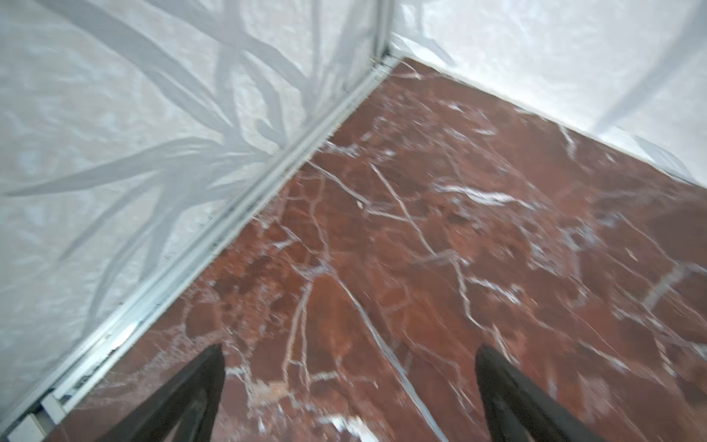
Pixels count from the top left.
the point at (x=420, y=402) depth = 0.23 meters
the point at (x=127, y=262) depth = 0.29 meters
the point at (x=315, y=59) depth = 0.38 meters
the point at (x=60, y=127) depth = 0.20 meters
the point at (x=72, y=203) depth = 0.23 meters
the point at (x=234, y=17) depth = 0.26 meters
